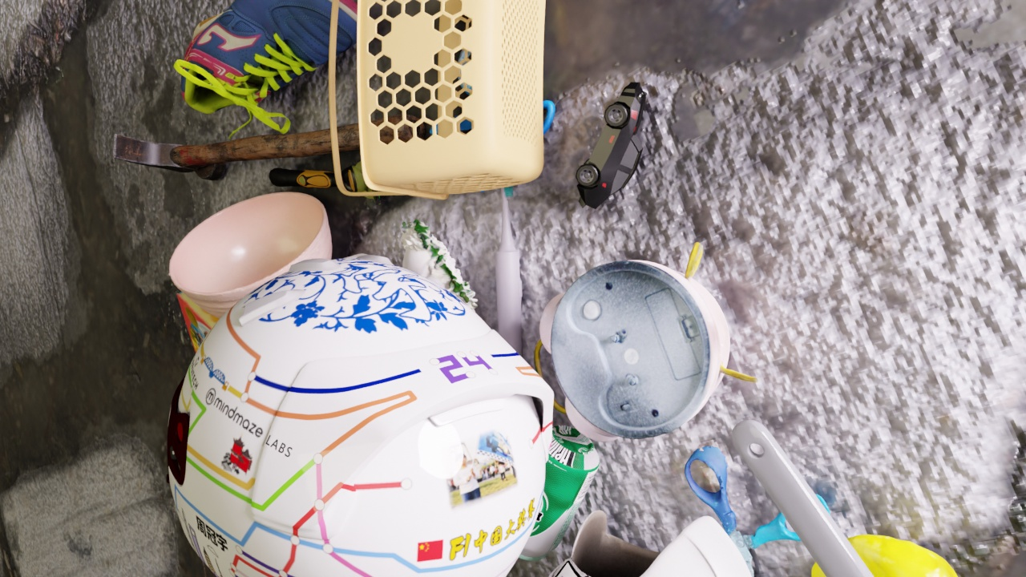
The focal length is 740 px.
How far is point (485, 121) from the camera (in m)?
0.58
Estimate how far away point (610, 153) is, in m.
0.49
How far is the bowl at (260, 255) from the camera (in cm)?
69.7
